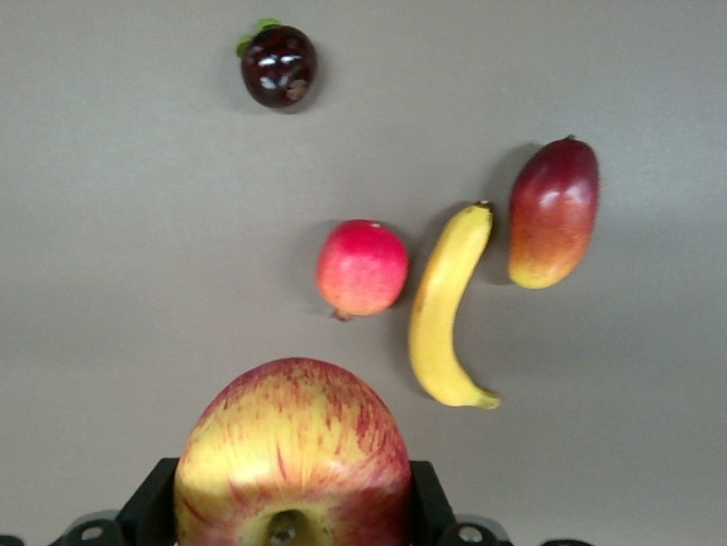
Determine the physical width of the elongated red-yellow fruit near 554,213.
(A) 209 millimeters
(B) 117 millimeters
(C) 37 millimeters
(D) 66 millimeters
(D)

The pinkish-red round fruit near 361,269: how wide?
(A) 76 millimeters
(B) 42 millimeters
(A)

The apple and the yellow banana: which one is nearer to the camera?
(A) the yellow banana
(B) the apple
(B)

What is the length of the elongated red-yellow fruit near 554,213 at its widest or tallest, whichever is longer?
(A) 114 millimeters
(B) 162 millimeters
(A)

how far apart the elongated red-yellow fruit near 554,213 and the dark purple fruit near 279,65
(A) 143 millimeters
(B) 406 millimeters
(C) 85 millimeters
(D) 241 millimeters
(D)

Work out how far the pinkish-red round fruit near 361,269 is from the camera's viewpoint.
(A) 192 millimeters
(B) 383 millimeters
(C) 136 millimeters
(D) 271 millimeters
(B)

